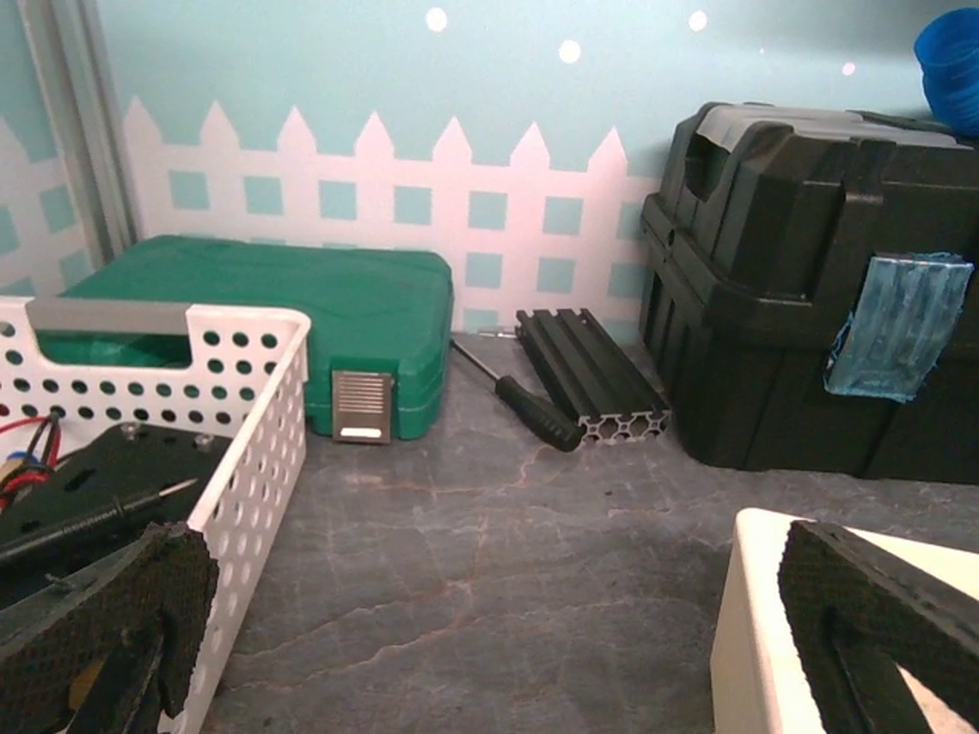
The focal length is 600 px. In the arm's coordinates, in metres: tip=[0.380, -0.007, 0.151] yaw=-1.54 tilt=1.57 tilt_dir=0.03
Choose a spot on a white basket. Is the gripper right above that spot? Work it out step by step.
White basket: at (269, 442)
Where the gripper would land: below the picture
Error right in the picture: about -0.101 m
Error up in the picture: about 0.150 m
Picture right, in the arm's axes = (cos(yaw), sin(yaw)) = (cos(-1.54), sin(-1.54)) = (0.031, -1.000)
Picture up, in the arm's axes = (-sin(yaw), cos(yaw)) = (1.000, 0.031)
Move = error right * picture right + error up * picture up = -0.101 * (0.031, -1.000) + 0.150 * (1.000, 0.031) = (0.147, 0.106) m
New position = tip + move = (0.380, -0.007) + (0.147, 0.106) = (0.527, 0.099) m
Distance to move = sqrt(0.147^2 + 0.106^2) = 0.181 m
Lined up (within 0.02 m)? 0.181 >= 0.02, so no
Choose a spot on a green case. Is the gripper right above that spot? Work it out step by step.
Green case: at (378, 305)
Where the gripper would land: below the picture
Error right in the picture: about -0.084 m
Error up in the picture: about 0.308 m
Picture right, in the arm's axes = (cos(yaw), sin(yaw)) = (cos(-1.54), sin(-1.54)) = (0.031, -1.000)
Picture up, in the arm's axes = (-sin(yaw), cos(yaw)) = (1.000, 0.031)
Move = error right * picture right + error up * picture up = -0.084 * (0.031, -1.000) + 0.308 * (1.000, 0.031) = (0.305, 0.094) m
New position = tip + move = (0.380, -0.007) + (0.305, 0.094) = (0.685, 0.087) m
Distance to move = sqrt(0.305^2 + 0.094^2) = 0.319 m
Lined up (within 0.02 m)? 0.319 >= 0.02, so no
